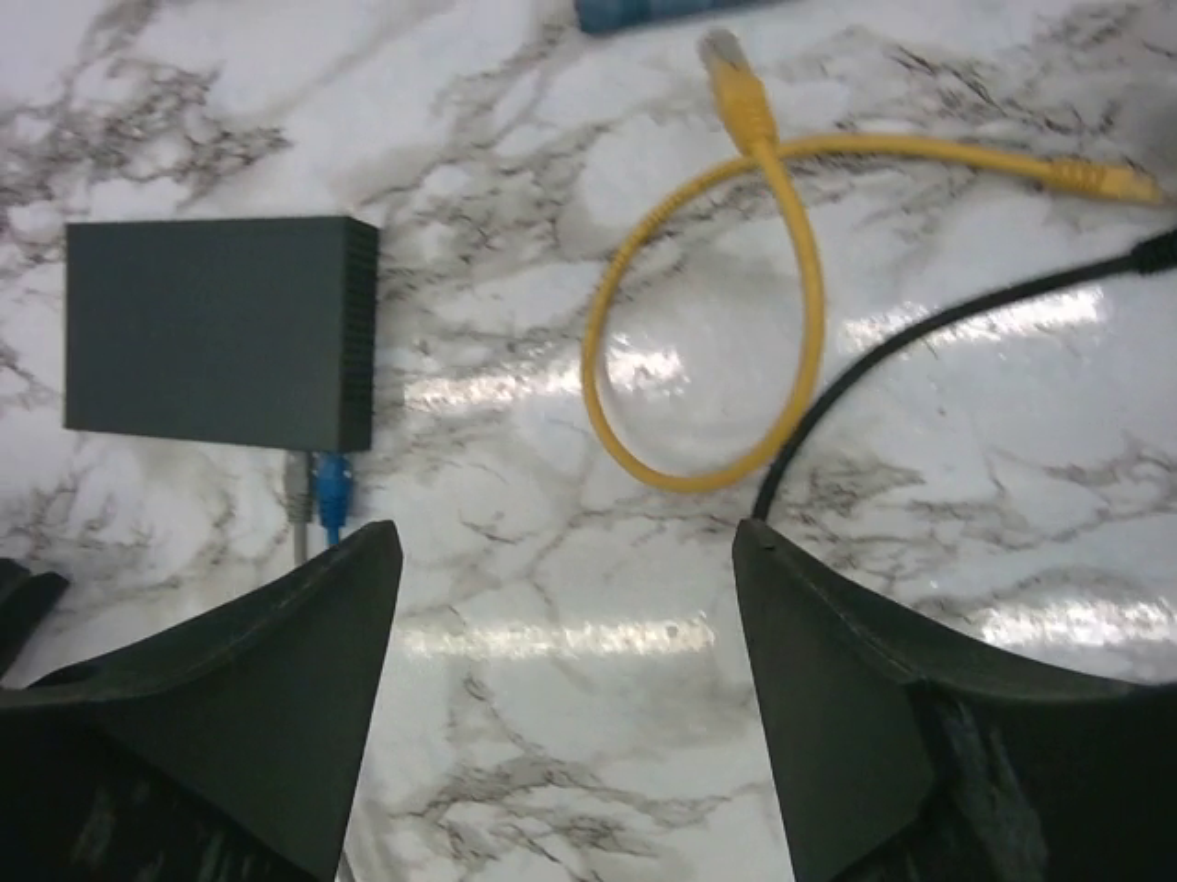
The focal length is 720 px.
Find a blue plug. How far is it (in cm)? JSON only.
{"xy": [333, 469], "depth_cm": 31.4}
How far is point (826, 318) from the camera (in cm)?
26.7
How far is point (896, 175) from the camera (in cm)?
25.8
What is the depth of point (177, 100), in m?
0.35
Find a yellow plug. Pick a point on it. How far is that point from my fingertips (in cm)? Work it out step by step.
Where the fingertips would meet: at (564, 540), depth ≈ 14.9 cm
Yellow plug: at (742, 100), depth ≈ 25.6 cm
Forward = object depth - fingertip depth = 25.6 - 14.9 = 10.7 cm
Right of the fingertips ≈ 5.9 cm
Down from the fingertips ≈ -14.3 cm
Total distance = sqrt(forward^2 + right^2 + down^2) = sqrt(10.7^2 + 5.9^2 + (-14.3)^2) = 18.8 cm
